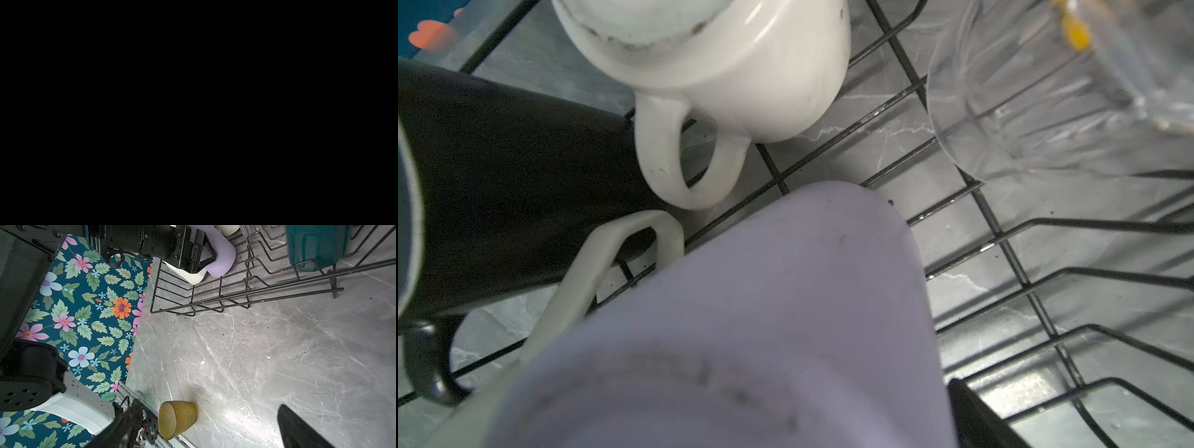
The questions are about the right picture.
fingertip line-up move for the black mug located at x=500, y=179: left: 9.3 centimetres, up: 5.5 centimetres
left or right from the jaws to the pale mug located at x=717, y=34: left
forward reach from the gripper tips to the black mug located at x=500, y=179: 3.0 centimetres
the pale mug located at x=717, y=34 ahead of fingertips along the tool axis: 2.5 centimetres
